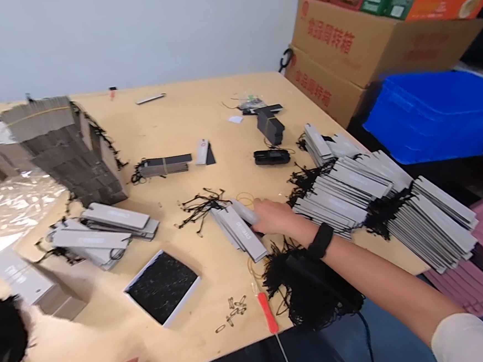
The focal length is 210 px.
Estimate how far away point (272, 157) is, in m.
0.621
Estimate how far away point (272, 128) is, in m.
0.702
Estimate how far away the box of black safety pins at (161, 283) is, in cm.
39.7
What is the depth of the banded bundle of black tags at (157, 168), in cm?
59.9
